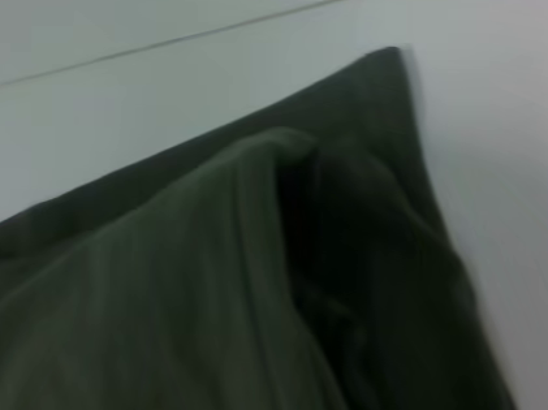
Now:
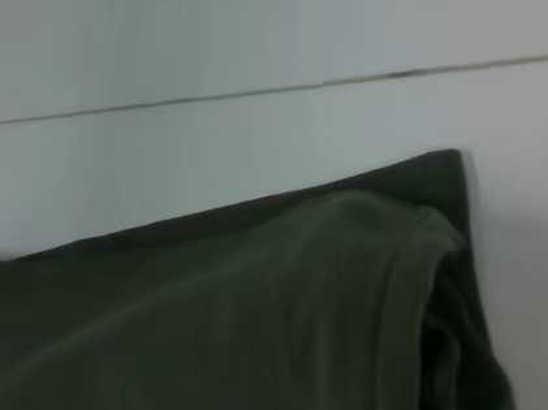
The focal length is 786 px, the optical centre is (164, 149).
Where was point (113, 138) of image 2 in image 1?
[106, 87]
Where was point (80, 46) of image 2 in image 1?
[70, 0]
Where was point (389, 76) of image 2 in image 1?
out of view
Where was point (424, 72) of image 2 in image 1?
out of view
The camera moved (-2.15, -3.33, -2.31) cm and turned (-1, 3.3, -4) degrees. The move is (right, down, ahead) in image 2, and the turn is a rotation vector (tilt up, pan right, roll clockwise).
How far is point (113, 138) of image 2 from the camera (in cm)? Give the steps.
Match in image 1: (106, 87)
Lens distortion: small
With the camera's turn undone = (106, 87) rotated by (1, -3.3, 4) degrees = (65, 67)
Parallax in y = 67 - 138 = -71 px
Pixels from centre = 67 - 149 = -82 px
Depth = (focal length * move down - pixels from centre * move ahead) / parallax = (786 * (-3.33) - (-82) * (-2.31)) / (-71) = (-2617.38 - 189.42) / (-71) = -2806.8 / (-71) = 39.5 cm
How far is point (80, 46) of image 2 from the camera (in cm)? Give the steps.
Match in image 1: (70, 0)
Lens distortion: small
With the camera's turn undone = (70, 0) rotated by (1, -3.3, 4) degrees = (35, -23)
Parallax in y = -23 - 46 = -69 px
Pixels from centre = -23 - 149 = -172 px
Depth = (focal length * move down - pixels from centre * move ahead) / parallax = (786 * (-3.33) - (-172) * (-2.31)) / (-69) = (-2617.38 - 397.32) / (-69) = -3014.7 / (-69) = 43.7 cm
